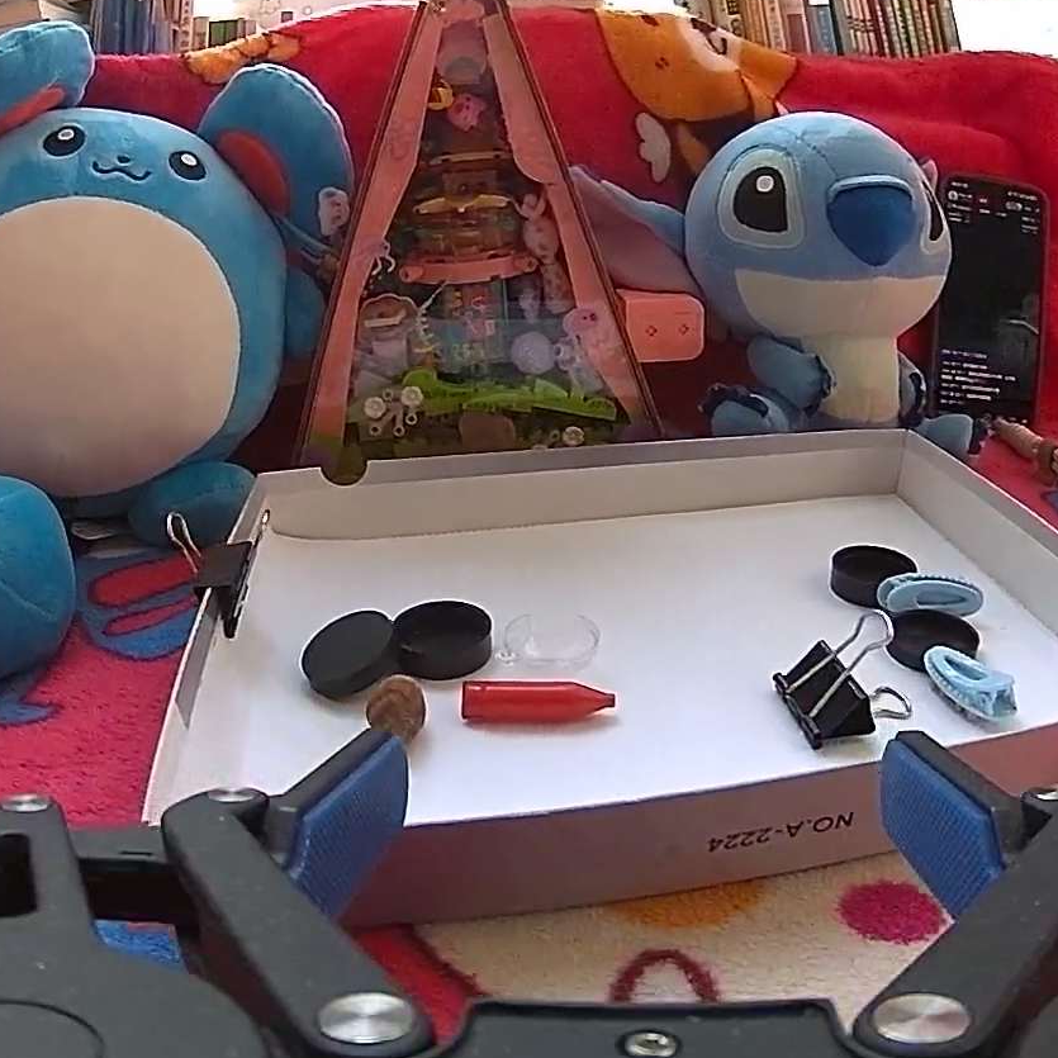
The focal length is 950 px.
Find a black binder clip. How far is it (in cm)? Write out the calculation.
Pixel: (820, 692)
Opposite edges: (828, 647), (871, 733)
Span in the image = √((871 - 828)² + (733 - 647)²) = 96 px
Actual span ≈ 3.0 cm
Depth = focal length · actual span / span in the image = 950 · 3.0 / 96 = 29.7 cm
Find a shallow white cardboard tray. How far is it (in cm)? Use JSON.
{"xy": [701, 549], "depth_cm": 39.3}
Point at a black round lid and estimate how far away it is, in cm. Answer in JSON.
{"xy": [349, 658], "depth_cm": 28.6}
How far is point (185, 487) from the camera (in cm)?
38.3
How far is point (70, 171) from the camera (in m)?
0.32
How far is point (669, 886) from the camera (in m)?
0.22
